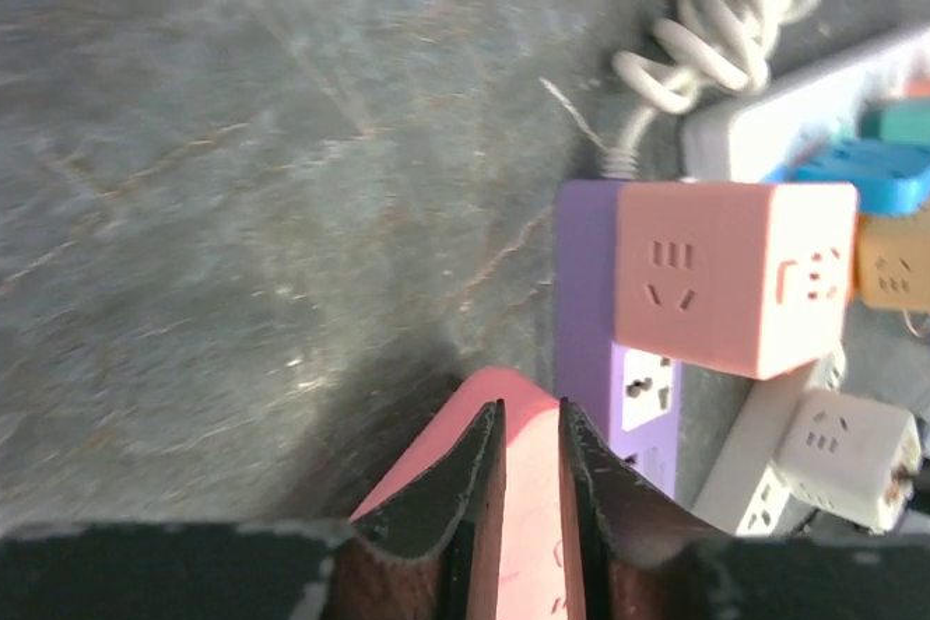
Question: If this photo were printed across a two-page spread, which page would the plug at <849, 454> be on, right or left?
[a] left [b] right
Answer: b

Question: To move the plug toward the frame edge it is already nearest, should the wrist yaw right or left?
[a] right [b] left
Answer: b

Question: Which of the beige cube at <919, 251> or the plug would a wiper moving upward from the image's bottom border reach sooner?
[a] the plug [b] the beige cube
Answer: a

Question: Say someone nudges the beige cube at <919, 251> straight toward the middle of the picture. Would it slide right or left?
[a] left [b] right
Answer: a

